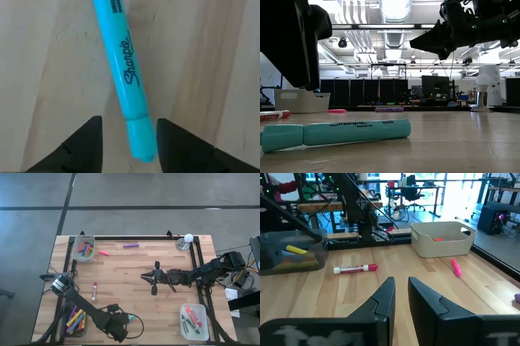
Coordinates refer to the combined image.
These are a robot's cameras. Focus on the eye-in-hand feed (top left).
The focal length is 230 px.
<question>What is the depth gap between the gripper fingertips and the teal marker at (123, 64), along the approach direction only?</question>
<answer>Counting only the direction the gripper points, the teal marker at (123, 64) is ahead of the jaw tips by 0.034 m.</answer>
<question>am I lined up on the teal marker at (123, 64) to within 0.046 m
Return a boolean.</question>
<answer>true</answer>
